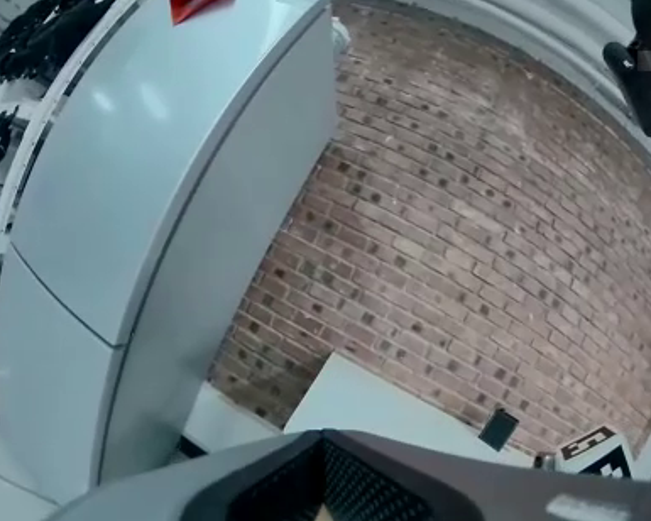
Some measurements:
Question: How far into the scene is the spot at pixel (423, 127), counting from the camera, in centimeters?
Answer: 98.9 cm

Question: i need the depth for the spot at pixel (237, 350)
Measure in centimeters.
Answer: 92.1 cm

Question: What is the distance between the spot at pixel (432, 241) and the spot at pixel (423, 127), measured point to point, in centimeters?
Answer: 47.9 cm

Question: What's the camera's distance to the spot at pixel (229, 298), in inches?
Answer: 29.9 in

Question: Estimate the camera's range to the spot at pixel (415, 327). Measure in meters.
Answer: 0.871 m

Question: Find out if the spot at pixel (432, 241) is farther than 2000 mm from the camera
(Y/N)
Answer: N

